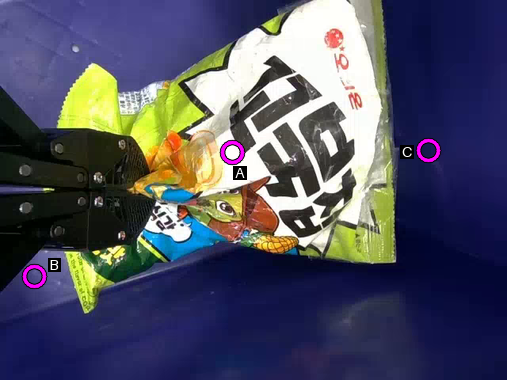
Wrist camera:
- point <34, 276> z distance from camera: 25.0 cm
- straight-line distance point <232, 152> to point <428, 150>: 14.5 cm
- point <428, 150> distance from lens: 20.6 cm
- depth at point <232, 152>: 13.0 cm
